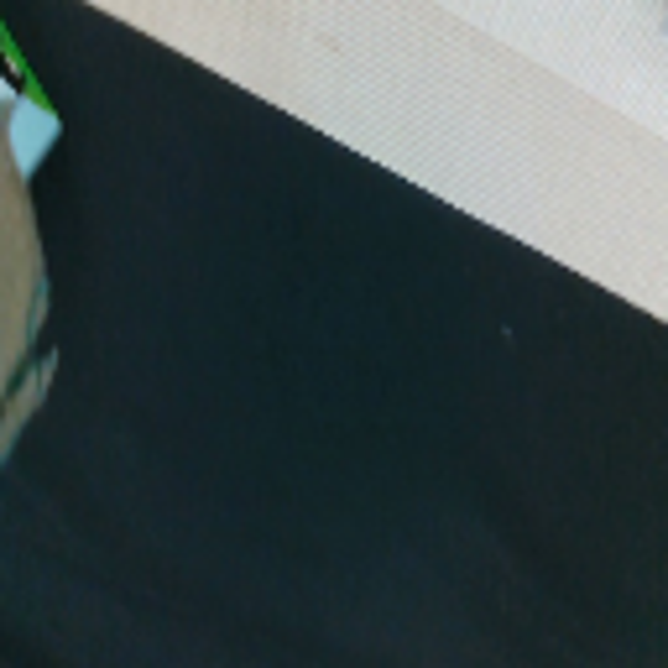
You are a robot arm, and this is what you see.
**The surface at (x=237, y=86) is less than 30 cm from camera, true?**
yes

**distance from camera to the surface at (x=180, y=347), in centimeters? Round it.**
About 25 cm from the camera.

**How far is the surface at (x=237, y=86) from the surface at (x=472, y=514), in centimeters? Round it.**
Just about 19 cm.

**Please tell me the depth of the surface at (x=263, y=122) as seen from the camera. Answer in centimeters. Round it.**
Around 22 cm.

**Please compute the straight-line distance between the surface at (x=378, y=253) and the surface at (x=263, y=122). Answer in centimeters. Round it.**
~6 cm

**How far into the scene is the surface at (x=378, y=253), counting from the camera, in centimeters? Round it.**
25 cm or so.

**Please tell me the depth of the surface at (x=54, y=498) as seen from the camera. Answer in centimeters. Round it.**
It's about 28 cm away.

